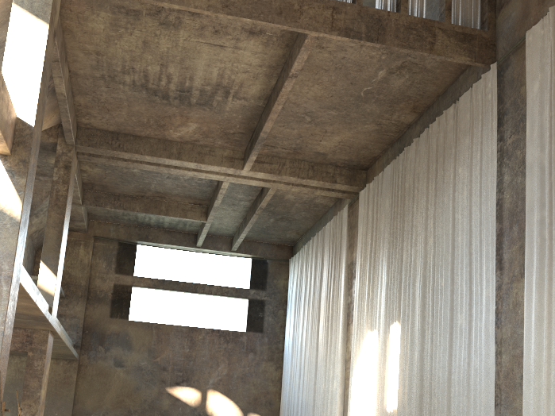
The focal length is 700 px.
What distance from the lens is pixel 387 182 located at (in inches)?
714

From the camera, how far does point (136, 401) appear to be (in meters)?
26.2

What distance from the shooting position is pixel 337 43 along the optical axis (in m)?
14.3

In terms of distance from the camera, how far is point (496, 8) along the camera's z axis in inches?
548

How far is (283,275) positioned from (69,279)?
855 cm

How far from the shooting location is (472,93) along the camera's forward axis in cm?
1398

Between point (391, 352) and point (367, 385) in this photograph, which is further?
point (367, 385)

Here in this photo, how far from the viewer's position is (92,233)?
2746 centimetres

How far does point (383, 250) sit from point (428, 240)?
266 cm

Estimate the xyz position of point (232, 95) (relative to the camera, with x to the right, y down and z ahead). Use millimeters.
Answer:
(-1054, -2585, 16722)

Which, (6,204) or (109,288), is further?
(109,288)

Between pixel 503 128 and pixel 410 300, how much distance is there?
4485 mm

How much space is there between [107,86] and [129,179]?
6.35 metres

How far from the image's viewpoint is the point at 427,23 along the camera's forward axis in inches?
531

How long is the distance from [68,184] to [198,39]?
6.22 m

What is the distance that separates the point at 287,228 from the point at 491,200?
48.0ft

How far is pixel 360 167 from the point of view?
20378 mm

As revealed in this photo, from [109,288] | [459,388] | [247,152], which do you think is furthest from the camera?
[109,288]

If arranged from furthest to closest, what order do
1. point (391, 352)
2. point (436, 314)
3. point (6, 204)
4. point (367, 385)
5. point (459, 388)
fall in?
point (367, 385) → point (391, 352) → point (436, 314) → point (459, 388) → point (6, 204)

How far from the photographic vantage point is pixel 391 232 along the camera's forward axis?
17.3m

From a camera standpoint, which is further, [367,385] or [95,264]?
[95,264]

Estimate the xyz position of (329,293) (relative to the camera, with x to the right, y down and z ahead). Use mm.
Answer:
(1654, 2693, 21867)

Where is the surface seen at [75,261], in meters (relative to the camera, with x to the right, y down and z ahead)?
(-7.84, 2.08, 27.00)
